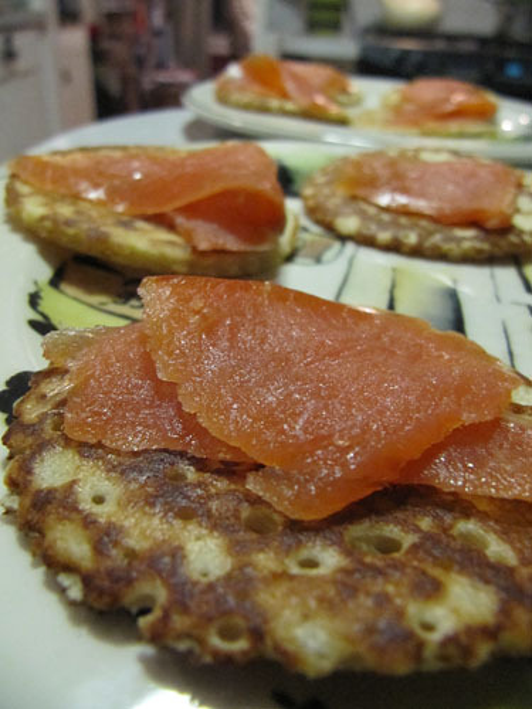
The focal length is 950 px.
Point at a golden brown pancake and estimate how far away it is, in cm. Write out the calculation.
Location: (427, 125)
Endpoints: (353, 115), (497, 128)
Size in pixels = √((497 − 353)² + (128 − 115)²) = 145 px
Real size ≈ 7.3 cm
Depth = focal length × real size / size in pixels = 950 × 7.3 / 145 = 47.8 cm
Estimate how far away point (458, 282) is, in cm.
30.5
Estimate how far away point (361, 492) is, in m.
0.208
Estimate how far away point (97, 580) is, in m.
0.197
